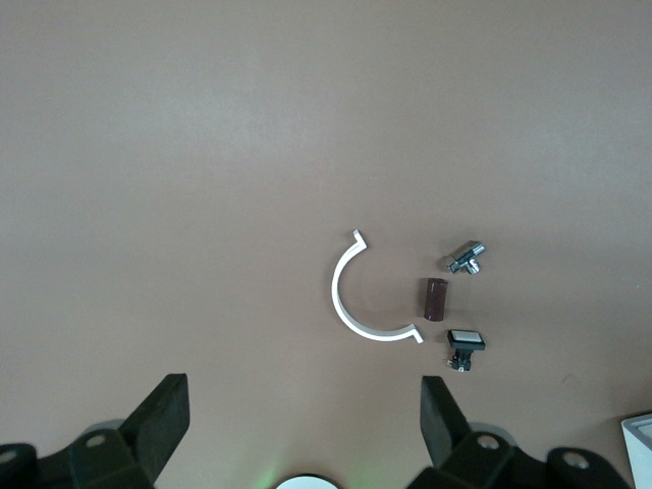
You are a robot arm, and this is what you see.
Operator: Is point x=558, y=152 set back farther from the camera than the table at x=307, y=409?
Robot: No.
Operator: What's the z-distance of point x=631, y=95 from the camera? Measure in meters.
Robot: Around 0.543 m.
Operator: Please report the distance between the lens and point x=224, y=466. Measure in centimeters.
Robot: I'd say 70.5 cm.
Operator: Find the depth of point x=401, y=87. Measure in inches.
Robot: Its depth is about 22.1 in.
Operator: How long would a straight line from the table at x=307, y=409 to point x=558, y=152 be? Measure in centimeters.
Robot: Somewhere around 56.3 cm.
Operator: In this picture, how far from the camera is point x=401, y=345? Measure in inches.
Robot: 25.1 in, roughly.
